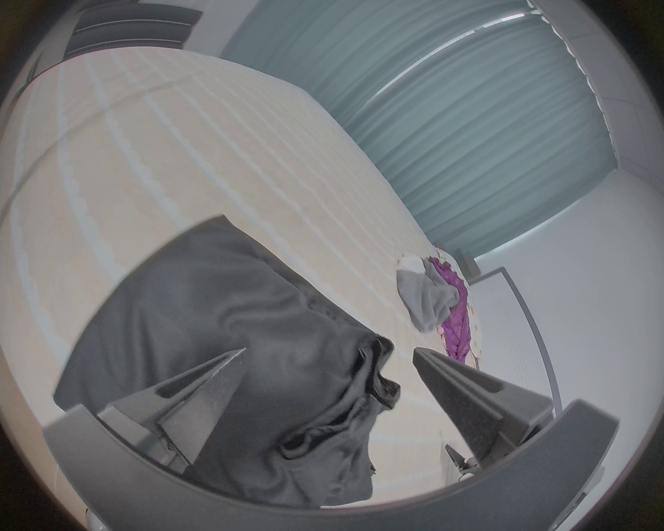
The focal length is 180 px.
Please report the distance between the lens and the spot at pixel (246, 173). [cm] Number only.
22.6

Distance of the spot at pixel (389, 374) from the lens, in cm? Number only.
25.5

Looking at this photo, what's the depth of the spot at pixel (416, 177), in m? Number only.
1.291

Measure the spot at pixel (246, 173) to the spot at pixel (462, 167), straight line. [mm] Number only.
1596

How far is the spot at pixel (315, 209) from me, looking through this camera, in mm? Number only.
310

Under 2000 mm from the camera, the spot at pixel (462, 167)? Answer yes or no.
yes

